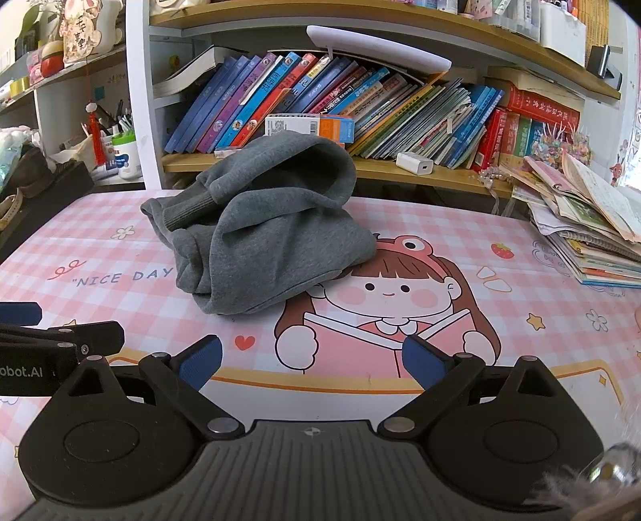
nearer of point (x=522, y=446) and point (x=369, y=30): point (x=522, y=446)
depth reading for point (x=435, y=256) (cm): 34.5
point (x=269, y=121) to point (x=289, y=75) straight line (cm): 10.4
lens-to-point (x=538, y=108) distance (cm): 41.6
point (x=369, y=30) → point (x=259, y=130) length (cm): 28.9
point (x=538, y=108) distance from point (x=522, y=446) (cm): 67.9
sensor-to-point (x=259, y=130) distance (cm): 50.3
